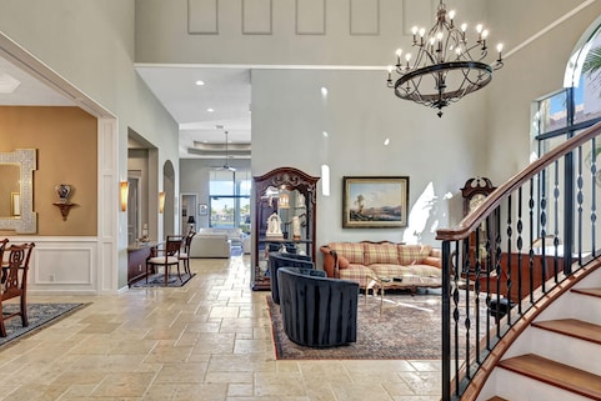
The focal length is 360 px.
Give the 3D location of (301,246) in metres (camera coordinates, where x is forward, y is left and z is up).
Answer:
(6.67, 0.00, -0.88)

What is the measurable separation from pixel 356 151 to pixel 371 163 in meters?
0.36

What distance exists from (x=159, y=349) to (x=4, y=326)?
1910 millimetres

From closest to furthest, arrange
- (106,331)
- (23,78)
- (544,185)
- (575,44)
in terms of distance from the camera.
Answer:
(544,185), (106,331), (23,78), (575,44)

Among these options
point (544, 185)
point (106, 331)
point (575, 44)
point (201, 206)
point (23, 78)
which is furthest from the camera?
point (201, 206)

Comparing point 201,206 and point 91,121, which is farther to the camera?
point 201,206

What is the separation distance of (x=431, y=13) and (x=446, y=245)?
676cm

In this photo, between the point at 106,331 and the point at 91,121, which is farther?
the point at 91,121

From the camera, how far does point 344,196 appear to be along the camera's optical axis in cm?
690

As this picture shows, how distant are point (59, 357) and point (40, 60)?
297 centimetres

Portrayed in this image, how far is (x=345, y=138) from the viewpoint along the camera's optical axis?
23.0ft

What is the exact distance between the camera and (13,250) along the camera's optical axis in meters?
3.58

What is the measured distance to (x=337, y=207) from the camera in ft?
22.7

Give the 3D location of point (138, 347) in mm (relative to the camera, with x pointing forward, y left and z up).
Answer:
(3251, 1599, -1452)

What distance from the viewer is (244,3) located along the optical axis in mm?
6803

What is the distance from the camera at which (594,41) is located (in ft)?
18.3

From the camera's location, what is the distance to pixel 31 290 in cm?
531

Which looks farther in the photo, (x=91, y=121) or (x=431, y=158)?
(x=431, y=158)

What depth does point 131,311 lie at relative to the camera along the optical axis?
452 cm

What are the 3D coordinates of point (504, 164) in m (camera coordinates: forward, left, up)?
(6.79, -3.56, 0.61)

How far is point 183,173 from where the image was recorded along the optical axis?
14402mm

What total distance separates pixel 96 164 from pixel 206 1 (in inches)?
142

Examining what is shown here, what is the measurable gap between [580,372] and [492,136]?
5980 mm
